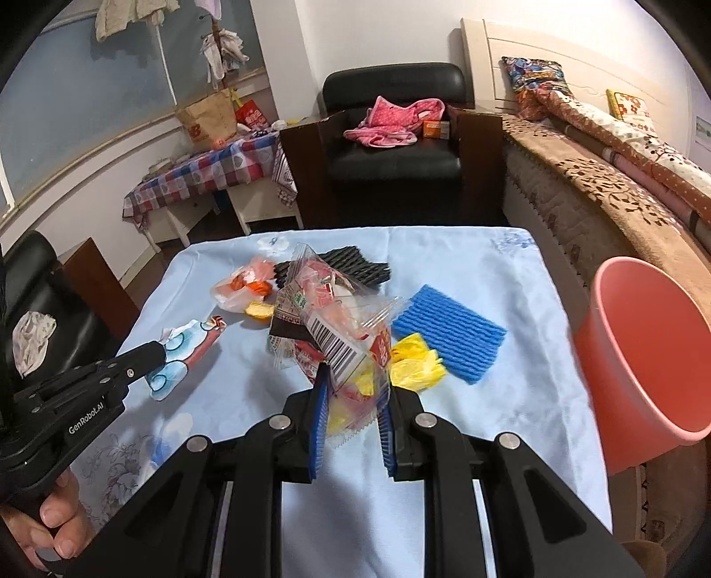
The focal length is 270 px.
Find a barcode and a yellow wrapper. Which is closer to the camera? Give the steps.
Barcode: at (335, 350), depth ≈ 10.0 cm
Yellow wrapper: at (415, 359), depth ≈ 17.8 cm
Comparison: 10.0 < 17.8
Answer: barcode
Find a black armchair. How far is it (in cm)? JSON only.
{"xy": [396, 152], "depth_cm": 100.6}
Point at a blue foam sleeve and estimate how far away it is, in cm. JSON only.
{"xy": [449, 330], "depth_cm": 21.1}
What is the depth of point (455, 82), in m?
1.050
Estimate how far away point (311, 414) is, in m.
0.085
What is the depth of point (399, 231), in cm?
31.6
